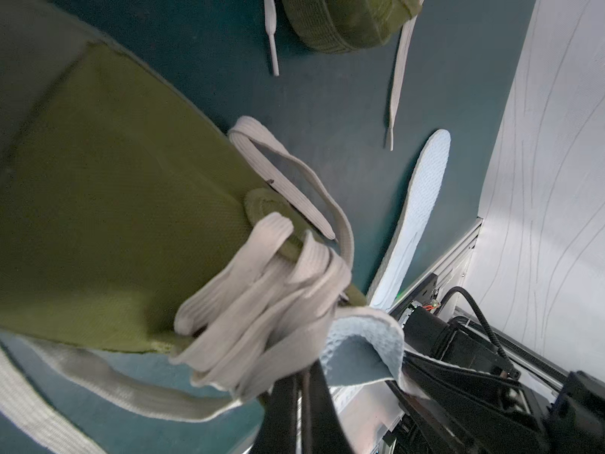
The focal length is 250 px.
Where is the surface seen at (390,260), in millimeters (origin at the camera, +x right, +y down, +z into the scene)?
(113, 39, 330)

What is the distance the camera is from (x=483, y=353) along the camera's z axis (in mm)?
365

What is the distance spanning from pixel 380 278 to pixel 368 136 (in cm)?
17.7

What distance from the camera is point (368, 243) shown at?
0.965 feet

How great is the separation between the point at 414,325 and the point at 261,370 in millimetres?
423

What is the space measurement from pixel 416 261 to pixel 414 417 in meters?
0.27

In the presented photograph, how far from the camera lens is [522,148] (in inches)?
18.86

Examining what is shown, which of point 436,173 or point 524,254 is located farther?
point 524,254

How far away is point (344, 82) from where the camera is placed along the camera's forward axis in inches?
7.37

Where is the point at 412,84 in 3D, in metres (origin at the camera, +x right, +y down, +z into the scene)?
(0.105, -0.127, 0.241)

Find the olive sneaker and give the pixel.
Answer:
(95,196)

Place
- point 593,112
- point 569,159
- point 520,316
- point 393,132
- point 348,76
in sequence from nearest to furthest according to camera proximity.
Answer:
point 348,76 < point 393,132 < point 593,112 < point 569,159 < point 520,316

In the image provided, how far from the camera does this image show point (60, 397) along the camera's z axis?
141 millimetres

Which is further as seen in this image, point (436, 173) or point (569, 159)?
point (569, 159)

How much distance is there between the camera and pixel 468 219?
20.17 inches

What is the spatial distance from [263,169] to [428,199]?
0.27m

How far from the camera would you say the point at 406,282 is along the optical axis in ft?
1.36

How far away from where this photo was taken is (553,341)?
0.58 meters
